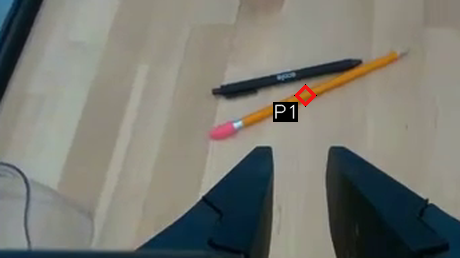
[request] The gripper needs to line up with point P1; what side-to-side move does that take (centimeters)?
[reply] right 2.9
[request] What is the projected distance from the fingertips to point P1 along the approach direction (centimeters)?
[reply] 28.3
